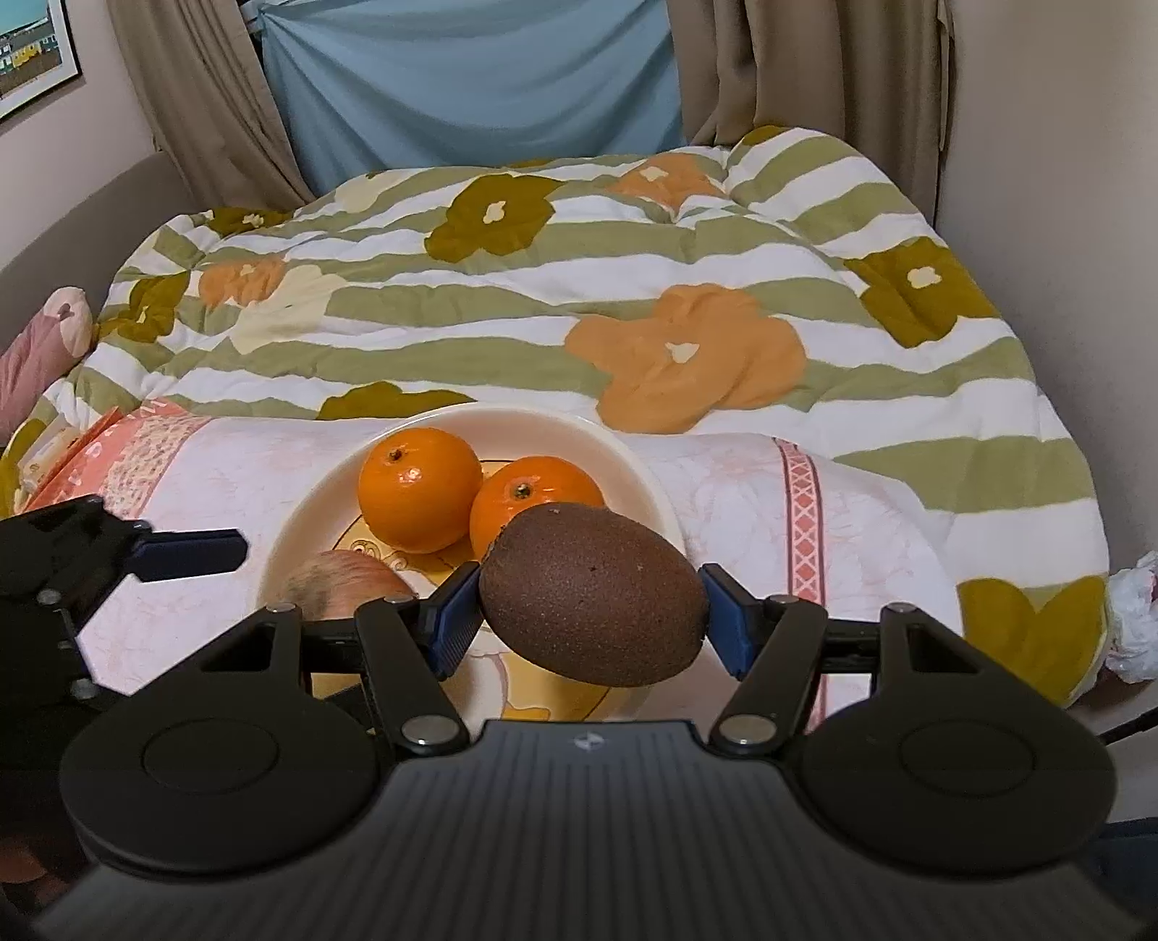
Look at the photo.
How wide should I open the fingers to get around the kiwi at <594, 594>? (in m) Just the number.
0.057
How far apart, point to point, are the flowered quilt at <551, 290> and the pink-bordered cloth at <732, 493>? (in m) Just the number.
0.538
